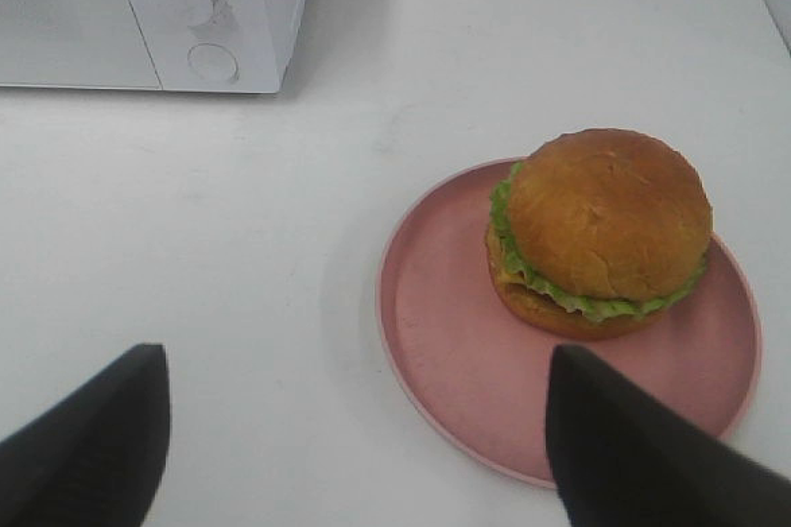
1. Is the pink plate seen at (468, 348) less than 10 cm from where the fingers end?
Nope
2. How far left/right must the TCP travel to sit in line with the burger seen at (597, 231)? In centimeters, please.
Right by 12.0 cm
3. What is the forward (approach-axis) distance from the jaw tips to the burger seen at (597, 231)? In centimeters, please.
20.1 cm
